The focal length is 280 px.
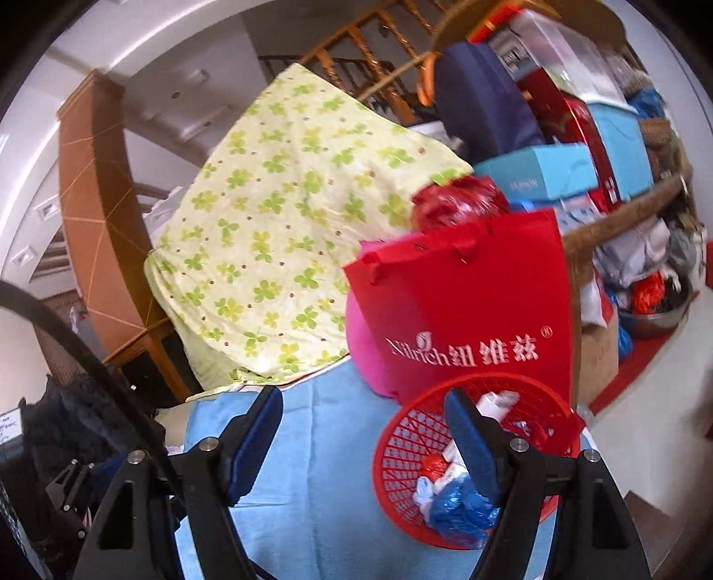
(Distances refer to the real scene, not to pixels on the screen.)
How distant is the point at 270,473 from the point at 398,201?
72.8 cm

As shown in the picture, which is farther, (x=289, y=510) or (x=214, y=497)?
(x=289, y=510)

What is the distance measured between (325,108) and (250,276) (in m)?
0.806

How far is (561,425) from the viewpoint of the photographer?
231 mm

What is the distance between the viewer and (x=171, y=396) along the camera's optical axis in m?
1.051

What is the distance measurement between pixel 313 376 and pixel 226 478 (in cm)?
90.2

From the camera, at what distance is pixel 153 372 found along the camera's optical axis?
101.6cm

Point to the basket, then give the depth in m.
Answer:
[401,451], 0.329 m

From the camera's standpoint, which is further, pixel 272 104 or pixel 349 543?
pixel 272 104

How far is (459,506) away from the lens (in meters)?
0.201

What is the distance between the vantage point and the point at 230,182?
1069 millimetres

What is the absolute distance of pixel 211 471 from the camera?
0.071 m

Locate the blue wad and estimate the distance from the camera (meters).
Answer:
(459, 509), 0.197 meters

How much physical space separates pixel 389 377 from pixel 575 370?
508mm

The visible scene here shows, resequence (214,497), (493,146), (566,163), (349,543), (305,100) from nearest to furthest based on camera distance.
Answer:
(214,497)
(349,543)
(566,163)
(493,146)
(305,100)

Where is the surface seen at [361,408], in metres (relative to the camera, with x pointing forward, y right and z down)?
(0.638, 0.001, 0.226)

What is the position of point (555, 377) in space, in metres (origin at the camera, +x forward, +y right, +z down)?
(0.297, 0.264, 0.086)

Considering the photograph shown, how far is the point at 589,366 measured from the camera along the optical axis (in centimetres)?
63.0

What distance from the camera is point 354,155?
0.746 metres
